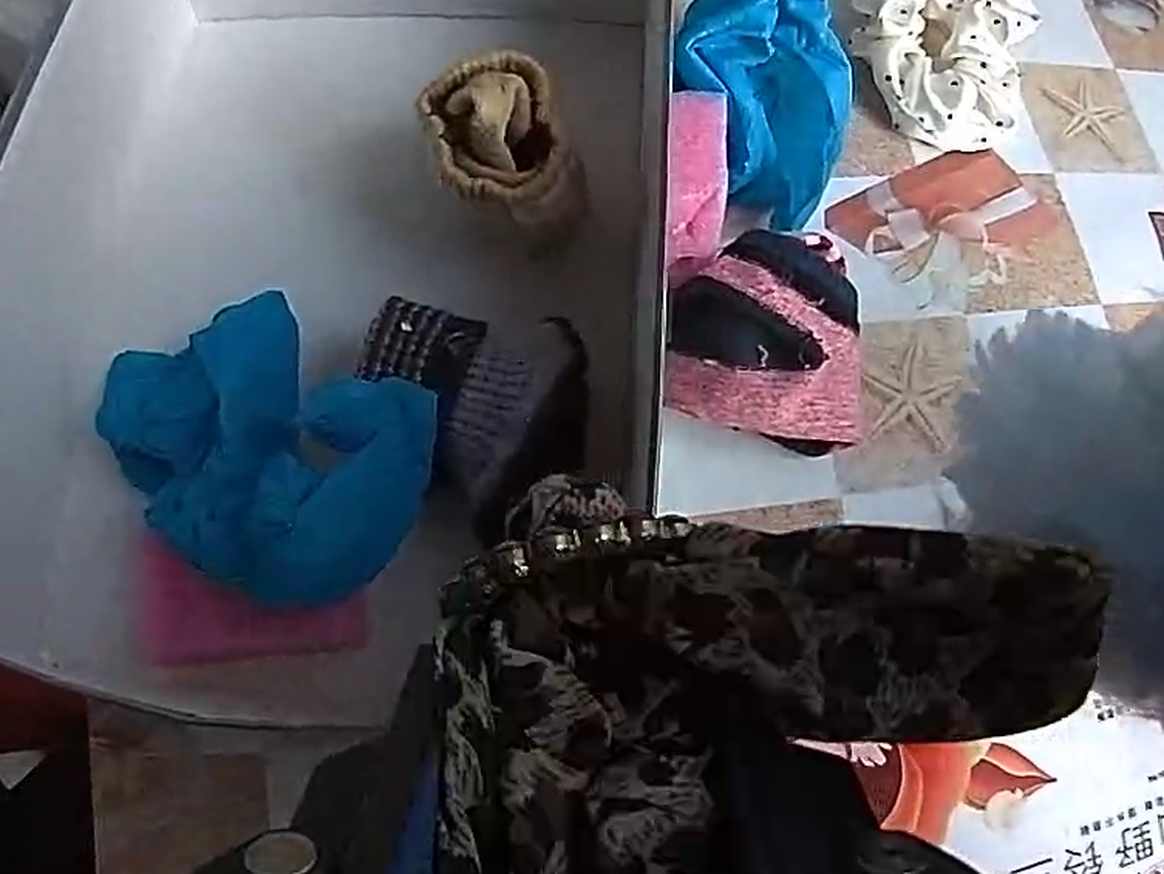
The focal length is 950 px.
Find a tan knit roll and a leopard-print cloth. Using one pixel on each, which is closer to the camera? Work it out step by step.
Tan knit roll: pixel (506, 141), depth ≈ 28.6 cm
Leopard-print cloth: pixel (653, 744), depth ≈ 9.8 cm
Comparison: 9.8 < 28.6
Closer to the camera: leopard-print cloth
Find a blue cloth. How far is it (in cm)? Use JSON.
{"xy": [266, 450], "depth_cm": 25.9}
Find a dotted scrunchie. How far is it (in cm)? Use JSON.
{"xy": [946, 40], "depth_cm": 36.2}
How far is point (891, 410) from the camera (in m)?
0.325
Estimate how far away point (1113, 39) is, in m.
0.393
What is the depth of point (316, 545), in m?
0.249
